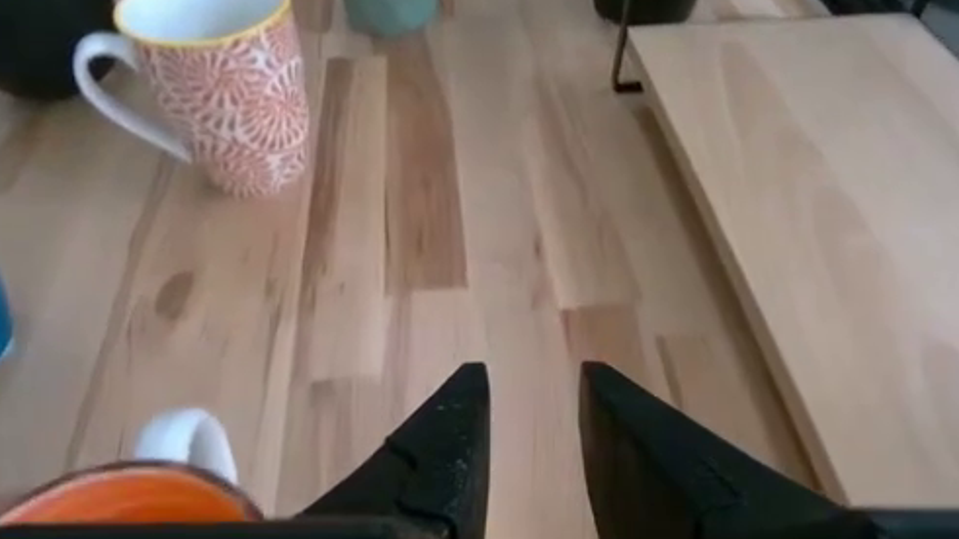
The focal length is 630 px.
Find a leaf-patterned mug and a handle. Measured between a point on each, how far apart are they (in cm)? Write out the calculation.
Leaf-patterned mug: at (217, 55), depth ≈ 29.6 cm
Handle: at (100, 43), depth ≈ 30.8 cm
Gap across the image ≈ 6.4 cm
Depth gap = 30.8 - 29.6 = 1.2 cm
Distance = √(gap across the image² + depth gap²) = √(6.4² + 1.2²) = 6.5 cm
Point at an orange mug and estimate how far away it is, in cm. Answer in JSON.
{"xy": [165, 487], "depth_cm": 16.3}
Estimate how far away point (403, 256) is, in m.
0.35
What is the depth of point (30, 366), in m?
0.30
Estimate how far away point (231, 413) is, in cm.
28.6
